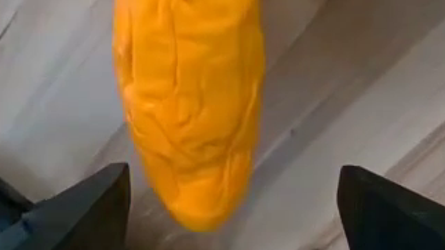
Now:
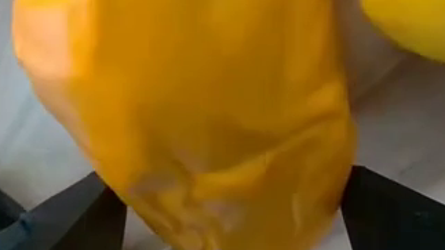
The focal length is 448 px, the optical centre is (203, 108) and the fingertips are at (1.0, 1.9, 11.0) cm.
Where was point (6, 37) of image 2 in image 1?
[27, 34]
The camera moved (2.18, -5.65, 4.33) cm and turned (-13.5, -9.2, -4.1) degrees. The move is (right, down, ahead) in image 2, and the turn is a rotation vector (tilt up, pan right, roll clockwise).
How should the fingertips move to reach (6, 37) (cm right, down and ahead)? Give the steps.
Match in image 1: (27, 34)
Lens distortion: small
With the camera's turn undone = (27, 34) rotated by (13.5, 9.2, 4.1) degrees = (106, -85)
Parallax in y = -85 - 37 = -122 px
Pixels from centre = -85 - 108 = -193 px
Depth = (focal length * move down - pixels from centre * move ahead) / parallax = (448 * (-5.65) - (-193) * 4.33) / (-122) = (-2531.2 - (-835.69)) / (-122) = -1695.51 / (-122) = 13.9 cm
Right of the camera = (x - centre x) * depth / focal length = (6 - 203) * 13.9 / 448 = -6.1 cm
Down from the camera = (y - centre y) * depth / focal length = (37 - 108) * 13.9 / 448 = -2.2 cm
Offset = (right, down, depth) - fingertips = (-6.1, -2.2, 13.9) - (1.0, 1.9, 11.0) = (-7.1, -4.1, 2.9) cm
Would the fingertips close on that exact spot? no
